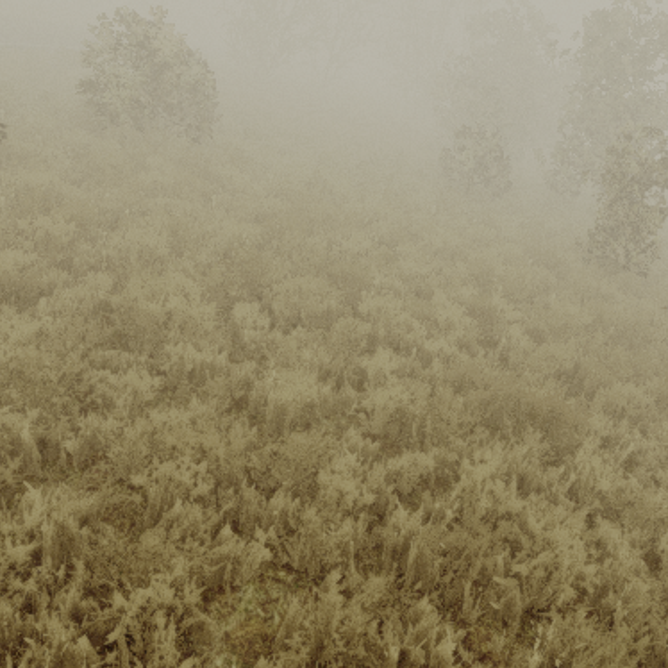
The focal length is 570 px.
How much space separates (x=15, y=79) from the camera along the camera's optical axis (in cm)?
1612

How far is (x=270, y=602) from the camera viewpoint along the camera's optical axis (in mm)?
3976

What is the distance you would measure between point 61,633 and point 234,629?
95 cm

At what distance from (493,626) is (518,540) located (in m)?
0.61

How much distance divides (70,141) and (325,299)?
23.0ft

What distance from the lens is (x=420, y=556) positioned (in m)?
4.12

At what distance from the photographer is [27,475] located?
4605 mm

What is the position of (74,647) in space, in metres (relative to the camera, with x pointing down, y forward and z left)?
(1.50, 3.26, 1.23)

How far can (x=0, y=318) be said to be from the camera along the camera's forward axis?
551 centimetres

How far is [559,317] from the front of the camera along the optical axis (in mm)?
7863

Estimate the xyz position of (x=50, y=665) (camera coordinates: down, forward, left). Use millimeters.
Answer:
(1600, 3323, 1351)

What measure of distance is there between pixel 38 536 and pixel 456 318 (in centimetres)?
492

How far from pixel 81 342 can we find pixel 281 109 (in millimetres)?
19449

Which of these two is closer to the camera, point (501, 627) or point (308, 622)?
point (308, 622)

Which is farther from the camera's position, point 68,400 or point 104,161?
point 104,161

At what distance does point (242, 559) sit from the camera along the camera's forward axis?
4.00m

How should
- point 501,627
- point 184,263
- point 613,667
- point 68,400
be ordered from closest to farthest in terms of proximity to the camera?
point 613,667 → point 501,627 → point 68,400 → point 184,263

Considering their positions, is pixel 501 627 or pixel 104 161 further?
pixel 104 161

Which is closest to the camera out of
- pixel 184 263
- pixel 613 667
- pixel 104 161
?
pixel 613 667

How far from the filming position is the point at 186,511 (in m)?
4.07

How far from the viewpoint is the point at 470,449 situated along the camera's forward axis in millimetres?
5266

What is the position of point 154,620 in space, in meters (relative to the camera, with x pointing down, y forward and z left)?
(1.49, 3.46, 0.91)
